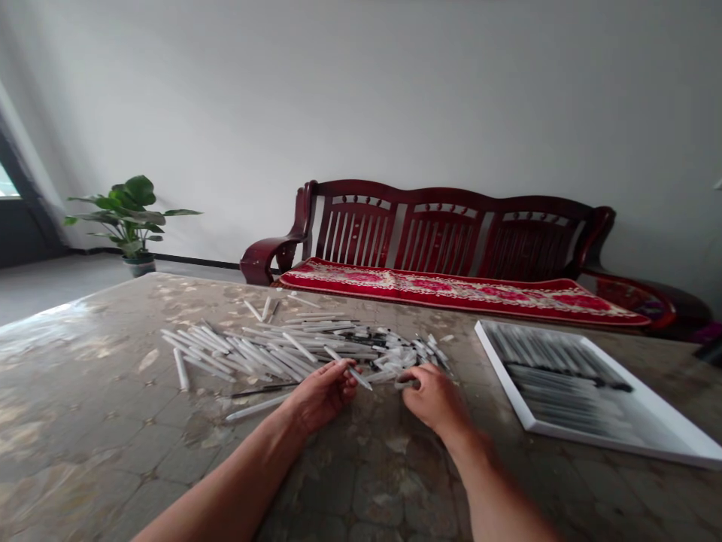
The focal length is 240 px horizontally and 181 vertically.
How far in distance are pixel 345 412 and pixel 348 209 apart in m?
1.283

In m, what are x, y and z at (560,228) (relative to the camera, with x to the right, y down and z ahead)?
(1.142, -0.326, 1.375)

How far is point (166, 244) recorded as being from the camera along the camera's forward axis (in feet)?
5.387

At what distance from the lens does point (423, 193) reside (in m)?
1.353

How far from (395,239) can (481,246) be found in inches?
20.07

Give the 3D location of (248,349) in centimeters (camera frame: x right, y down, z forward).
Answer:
(-21.6, 20.0, 45.4)

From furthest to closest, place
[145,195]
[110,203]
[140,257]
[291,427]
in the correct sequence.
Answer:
[140,257] → [145,195] → [110,203] → [291,427]

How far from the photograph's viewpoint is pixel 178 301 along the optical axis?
61.7 centimetres

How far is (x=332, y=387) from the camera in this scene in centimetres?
36.4

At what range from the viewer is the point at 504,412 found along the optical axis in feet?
1.306

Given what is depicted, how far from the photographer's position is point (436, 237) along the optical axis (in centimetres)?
142.3

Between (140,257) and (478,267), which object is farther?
(140,257)

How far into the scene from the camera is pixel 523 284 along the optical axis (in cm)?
142.2

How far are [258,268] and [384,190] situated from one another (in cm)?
90.6

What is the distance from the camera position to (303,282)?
3.472 feet

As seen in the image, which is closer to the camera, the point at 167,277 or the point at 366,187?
the point at 167,277

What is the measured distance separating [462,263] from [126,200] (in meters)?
2.179

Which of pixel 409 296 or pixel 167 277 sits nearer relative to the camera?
pixel 167 277

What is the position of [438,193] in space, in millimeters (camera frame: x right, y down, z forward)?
(443, -590, 1347)

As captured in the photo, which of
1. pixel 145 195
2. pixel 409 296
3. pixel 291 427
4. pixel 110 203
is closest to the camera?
pixel 291 427

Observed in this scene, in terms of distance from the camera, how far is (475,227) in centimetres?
139.9

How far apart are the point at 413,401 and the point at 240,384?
0.916 feet

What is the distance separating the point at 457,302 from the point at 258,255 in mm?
884
